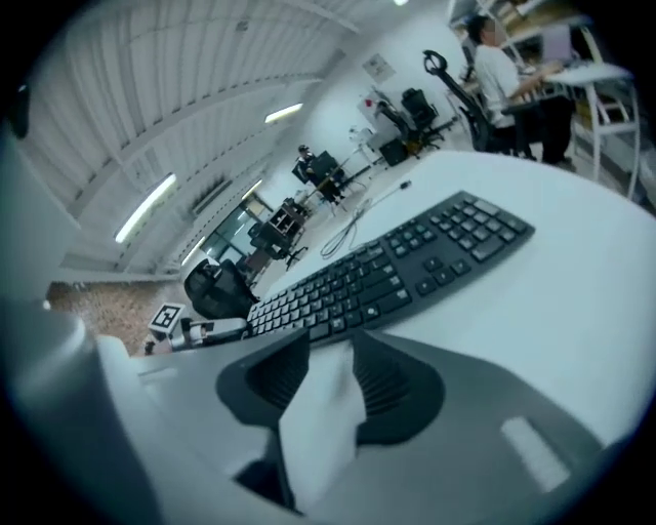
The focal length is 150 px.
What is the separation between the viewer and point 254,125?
2.721 m

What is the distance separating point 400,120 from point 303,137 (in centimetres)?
329.6

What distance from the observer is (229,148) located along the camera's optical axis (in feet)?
8.778

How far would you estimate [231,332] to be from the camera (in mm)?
217

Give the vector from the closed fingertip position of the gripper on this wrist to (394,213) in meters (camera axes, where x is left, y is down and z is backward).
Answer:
(-0.144, -0.147, -0.207)

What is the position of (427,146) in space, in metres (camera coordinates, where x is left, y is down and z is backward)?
(-1.685, -1.926, -2.075)

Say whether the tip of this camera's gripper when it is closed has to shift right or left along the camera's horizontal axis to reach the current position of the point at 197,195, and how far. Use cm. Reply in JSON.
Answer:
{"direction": "left", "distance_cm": 323.7}

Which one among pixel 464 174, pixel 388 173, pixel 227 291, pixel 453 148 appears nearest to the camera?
pixel 464 174

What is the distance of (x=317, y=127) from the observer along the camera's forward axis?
3602 millimetres

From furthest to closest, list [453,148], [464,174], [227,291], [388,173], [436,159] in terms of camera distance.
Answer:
[388,173] → [453,148] → [227,291] → [436,159] → [464,174]

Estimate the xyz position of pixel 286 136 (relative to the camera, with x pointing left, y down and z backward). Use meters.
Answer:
(1.435, -3.924, -4.199)

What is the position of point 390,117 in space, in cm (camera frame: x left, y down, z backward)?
(-96.0, -226.2, -190.2)

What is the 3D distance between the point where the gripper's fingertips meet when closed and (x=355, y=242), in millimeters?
277

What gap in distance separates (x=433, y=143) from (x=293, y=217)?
12.286 ft

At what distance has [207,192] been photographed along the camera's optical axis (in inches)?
129.17

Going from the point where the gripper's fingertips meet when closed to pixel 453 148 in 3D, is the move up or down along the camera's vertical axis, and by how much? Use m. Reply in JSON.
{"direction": "up", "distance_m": 1.579}

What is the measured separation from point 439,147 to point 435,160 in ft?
8.297

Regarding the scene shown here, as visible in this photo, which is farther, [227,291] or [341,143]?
[341,143]

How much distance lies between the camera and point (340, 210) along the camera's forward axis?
3.232 m

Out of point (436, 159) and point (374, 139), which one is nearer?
point (436, 159)

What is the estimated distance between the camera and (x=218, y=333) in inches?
8.06

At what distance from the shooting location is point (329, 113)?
314.4 centimetres

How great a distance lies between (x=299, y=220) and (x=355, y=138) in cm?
261.9

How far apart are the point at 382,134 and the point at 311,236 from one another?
9.235 feet

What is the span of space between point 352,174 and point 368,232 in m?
4.715

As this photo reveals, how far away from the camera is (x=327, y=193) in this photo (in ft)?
11.132

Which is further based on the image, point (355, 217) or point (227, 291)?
point (227, 291)
